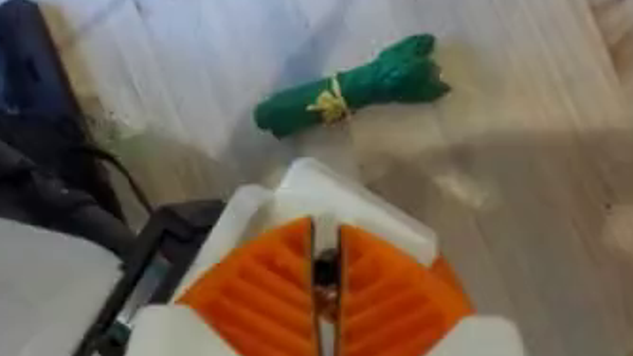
**Work out how far the spot at pixel (264, 218) is from the camera's viewpoint.
A: 0.207 m B: 0.112 m**
A

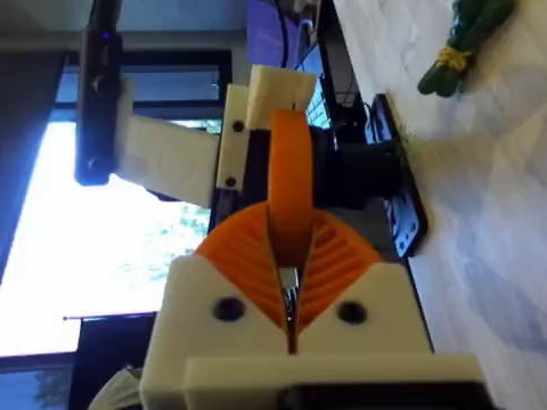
**Work out how far the wedge near (290, 181) is from the camera's viewpoint.
A: 0.172 m B: 0.044 m C: 0.022 m D: 0.087 m**
A

